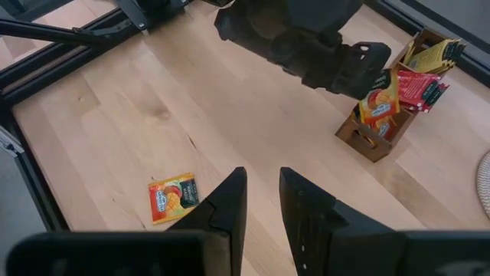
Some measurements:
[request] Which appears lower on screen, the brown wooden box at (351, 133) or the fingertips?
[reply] the fingertips
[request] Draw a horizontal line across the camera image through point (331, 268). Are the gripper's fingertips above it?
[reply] yes
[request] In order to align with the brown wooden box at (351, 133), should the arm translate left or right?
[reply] right
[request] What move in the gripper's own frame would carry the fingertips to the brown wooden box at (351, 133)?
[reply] 15.8 cm to the right, then 7.8 cm down, then 27.6 cm forward
